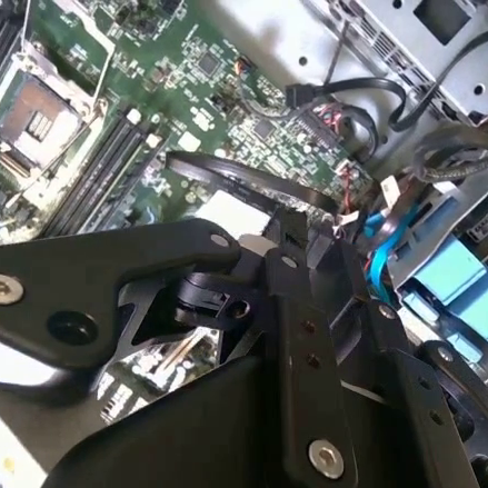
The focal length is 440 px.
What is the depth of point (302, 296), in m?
0.102
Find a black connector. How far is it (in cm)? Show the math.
Position in the image: (300, 95)
Endpoints: (286, 96), (317, 96)
Size in the image = 317 - 286 = 31 px
Actual size: about 2.1 cm
Depth = focal length * actual size / size in the image = 440 * 2.1 / 31 = 29.8 cm
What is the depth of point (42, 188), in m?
0.350
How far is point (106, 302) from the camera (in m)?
0.074
